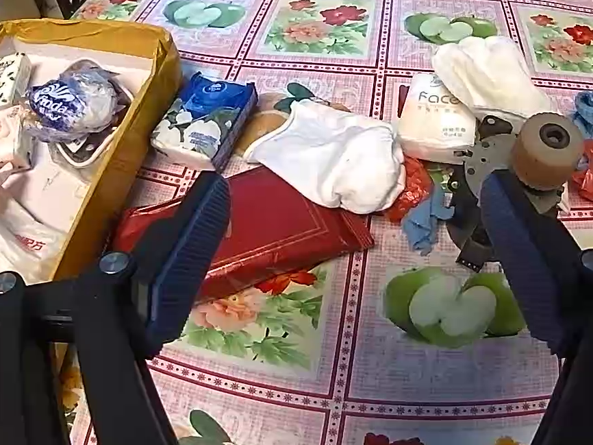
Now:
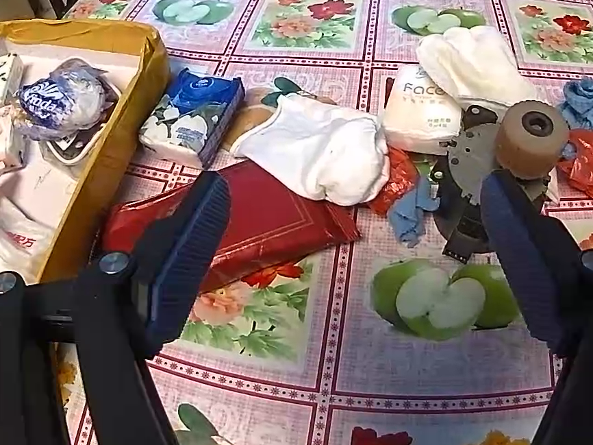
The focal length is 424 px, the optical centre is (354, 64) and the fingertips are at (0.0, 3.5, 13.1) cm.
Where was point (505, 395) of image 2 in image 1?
[515, 401]
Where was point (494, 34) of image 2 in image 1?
[508, 44]
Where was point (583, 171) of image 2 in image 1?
out of view
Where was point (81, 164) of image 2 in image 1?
[91, 167]
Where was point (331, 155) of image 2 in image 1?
[347, 163]
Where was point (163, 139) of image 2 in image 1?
[176, 143]
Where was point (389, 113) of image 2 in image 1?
[404, 122]
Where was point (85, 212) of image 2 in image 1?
[97, 216]
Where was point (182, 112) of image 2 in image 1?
[195, 117]
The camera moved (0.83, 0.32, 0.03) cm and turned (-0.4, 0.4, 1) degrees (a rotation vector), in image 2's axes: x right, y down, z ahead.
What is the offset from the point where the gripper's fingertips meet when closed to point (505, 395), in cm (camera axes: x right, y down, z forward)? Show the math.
Match in image 1: (515, 401)
Lens distortion: too large to triangulate
Estimated depth ≈ 15.6 cm
Right of the camera ≈ 7.7 cm
Down from the camera ≈ 16.9 cm
Offset = (right, down, depth) - fingertips = (7.7, 16.9, 15.6) - (0.0, 3.5, 13.1) = (7.7, 13.4, 2.5) cm
Between the fingers? no
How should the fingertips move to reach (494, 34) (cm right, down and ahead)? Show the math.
Match in image 1: (508, 44)
Lens distortion: too large to triangulate
Estimated depth ≈ 27.1 cm
Right of the camera ≈ 9.4 cm
Down from the camera ≈ -2.0 cm
Offset = (right, down, depth) - fingertips = (9.4, -2.0, 27.1) - (0.0, 3.5, 13.1) = (9.4, -5.5, 14.0) cm
Between the fingers? no
